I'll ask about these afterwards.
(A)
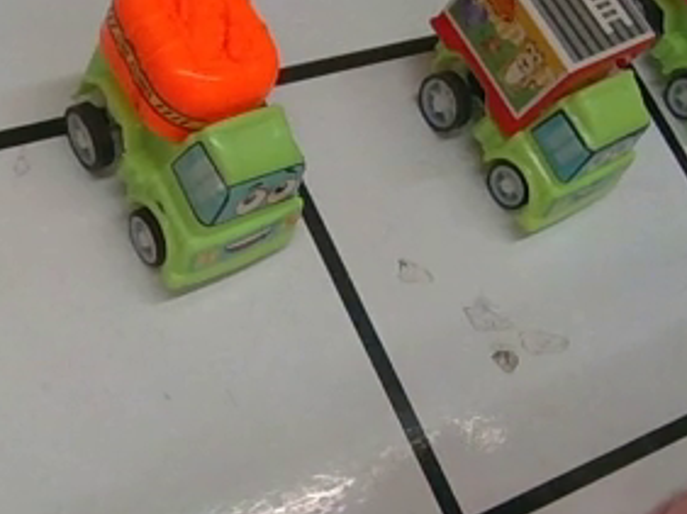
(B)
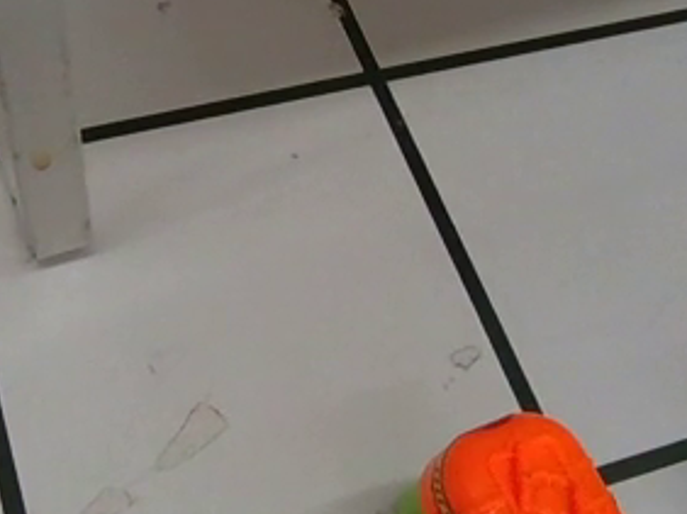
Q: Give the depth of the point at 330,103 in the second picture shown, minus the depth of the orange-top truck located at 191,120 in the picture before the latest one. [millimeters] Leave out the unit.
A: 61
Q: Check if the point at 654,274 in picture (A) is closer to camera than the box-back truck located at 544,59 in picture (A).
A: No
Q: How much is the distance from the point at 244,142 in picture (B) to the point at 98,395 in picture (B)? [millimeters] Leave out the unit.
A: 66
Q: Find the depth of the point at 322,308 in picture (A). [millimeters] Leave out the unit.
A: 189
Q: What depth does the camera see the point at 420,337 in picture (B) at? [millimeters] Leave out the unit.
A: 196
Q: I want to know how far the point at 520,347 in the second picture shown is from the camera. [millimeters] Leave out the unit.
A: 200
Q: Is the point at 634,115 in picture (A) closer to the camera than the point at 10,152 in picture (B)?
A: No
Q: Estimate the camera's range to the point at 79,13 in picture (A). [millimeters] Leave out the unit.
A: 195
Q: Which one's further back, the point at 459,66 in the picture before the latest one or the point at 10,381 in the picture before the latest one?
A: point at 459,66 in the picture before the latest one
